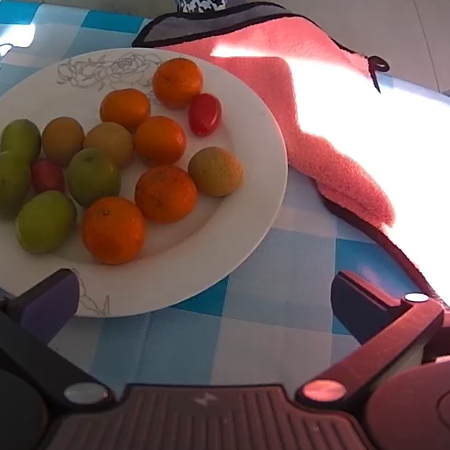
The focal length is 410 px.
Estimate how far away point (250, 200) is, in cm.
21.7
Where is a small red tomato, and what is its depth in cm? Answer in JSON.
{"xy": [205, 111], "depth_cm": 24.7}
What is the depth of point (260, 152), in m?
0.239
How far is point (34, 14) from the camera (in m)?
0.349
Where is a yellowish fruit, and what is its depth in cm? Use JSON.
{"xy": [111, 138], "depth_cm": 22.2}
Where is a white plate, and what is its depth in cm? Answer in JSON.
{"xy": [187, 256], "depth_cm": 19.8}
